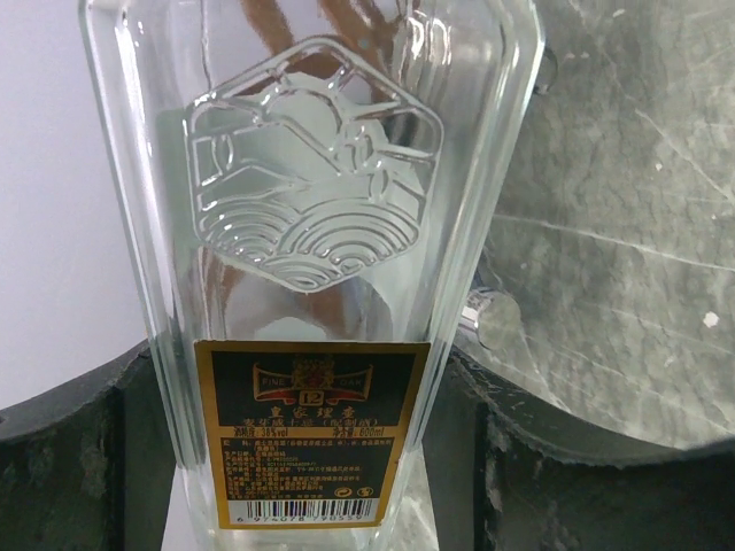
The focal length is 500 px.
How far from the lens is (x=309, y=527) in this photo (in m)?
0.126

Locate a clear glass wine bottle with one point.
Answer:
(312,173)

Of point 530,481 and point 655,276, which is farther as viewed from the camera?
point 655,276

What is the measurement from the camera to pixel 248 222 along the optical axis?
8.3cm

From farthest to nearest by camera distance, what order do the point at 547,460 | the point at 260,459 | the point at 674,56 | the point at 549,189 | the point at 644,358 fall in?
the point at 549,189, the point at 674,56, the point at 644,358, the point at 260,459, the point at 547,460

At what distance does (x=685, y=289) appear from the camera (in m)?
0.283

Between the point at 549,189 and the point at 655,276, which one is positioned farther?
the point at 549,189

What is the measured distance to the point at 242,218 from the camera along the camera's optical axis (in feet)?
0.270

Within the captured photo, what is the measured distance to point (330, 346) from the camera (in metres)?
0.097

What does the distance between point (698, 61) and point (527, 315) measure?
0.185 meters

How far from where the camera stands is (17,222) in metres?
0.510

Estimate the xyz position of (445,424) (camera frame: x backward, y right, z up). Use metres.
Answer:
(-0.113, 0.017, -0.034)

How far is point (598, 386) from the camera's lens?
1.020 feet

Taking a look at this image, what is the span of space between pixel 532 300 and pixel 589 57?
182 mm

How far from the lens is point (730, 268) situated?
26.7 centimetres

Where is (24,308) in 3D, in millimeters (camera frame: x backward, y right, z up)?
(-505, -372, -35)

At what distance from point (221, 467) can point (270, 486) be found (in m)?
0.013
